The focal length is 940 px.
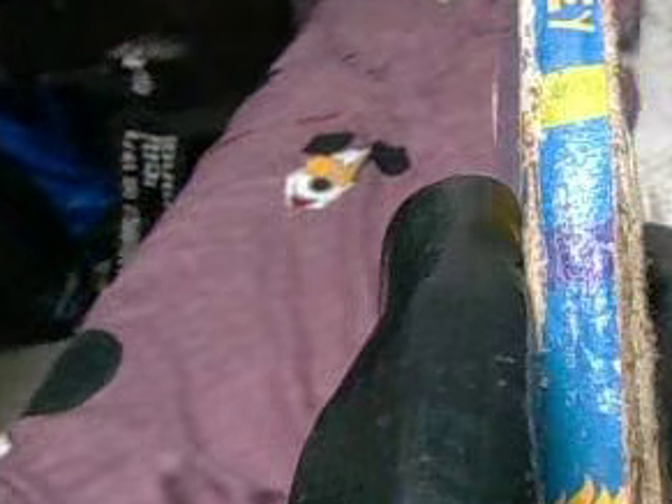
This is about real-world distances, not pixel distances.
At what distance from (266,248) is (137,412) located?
0.198 m

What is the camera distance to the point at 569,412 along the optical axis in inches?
2.71

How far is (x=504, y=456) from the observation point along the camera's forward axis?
6.0cm

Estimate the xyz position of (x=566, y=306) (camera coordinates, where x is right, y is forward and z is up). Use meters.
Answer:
(0.018, 0.074, -0.004)

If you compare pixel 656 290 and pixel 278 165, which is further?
pixel 278 165

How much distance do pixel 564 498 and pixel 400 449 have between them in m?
0.013

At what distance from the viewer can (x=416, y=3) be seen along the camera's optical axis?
121.8 centimetres

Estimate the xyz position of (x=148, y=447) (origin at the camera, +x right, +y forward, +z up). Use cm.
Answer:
(-12.2, 66.2, -12.8)

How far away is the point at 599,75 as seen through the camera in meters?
0.088

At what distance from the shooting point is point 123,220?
1.380 meters

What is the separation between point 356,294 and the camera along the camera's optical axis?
0.737m

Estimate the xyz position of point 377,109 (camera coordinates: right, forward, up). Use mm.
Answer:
(43, 999, 152)

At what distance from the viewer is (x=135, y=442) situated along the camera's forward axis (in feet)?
2.202

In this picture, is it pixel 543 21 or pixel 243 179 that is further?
pixel 243 179

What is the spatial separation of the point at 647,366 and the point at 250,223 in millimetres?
819

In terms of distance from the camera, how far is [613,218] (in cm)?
7.7

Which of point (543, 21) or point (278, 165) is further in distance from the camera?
point (278, 165)

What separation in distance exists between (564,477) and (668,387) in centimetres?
1.0

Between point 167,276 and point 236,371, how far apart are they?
0.175 m

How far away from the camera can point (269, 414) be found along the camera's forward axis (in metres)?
0.653

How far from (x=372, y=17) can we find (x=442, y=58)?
0.178 metres
